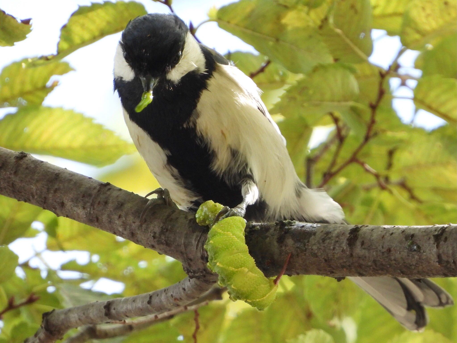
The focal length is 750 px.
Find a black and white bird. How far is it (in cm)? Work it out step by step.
Position in the image: (228, 144)
Edges: (120, 43), (424, 325)
Apparent size = sqrt((424 - 120)^2 + (325 - 43)^2) = 415 px
Physical size: about 14.1 cm
Distance from the camera = focal length * physical size / apparent size = 750 * 14.1 / 415 = 25.5 cm
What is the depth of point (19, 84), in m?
0.256
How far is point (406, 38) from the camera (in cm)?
25.4
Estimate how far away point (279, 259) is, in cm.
19.6
